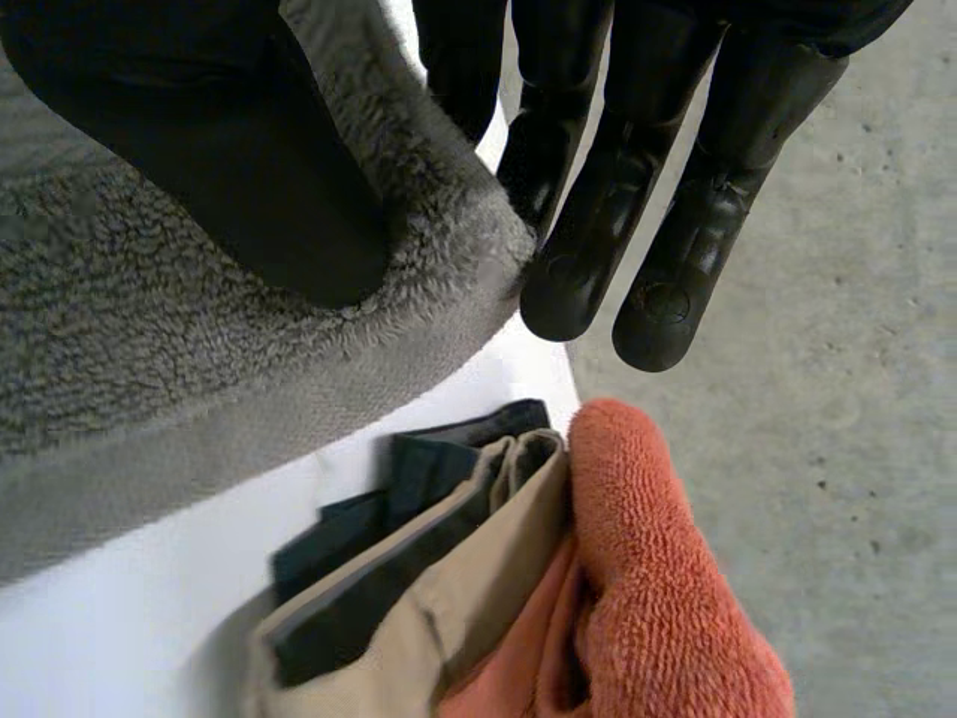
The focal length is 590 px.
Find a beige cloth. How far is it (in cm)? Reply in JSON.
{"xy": [456, 612], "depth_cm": 18.0}
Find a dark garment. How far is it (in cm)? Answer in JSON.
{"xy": [429, 459], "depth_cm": 24.3}
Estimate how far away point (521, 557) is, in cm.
21.0
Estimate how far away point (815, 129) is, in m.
0.47
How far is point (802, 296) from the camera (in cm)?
50.9
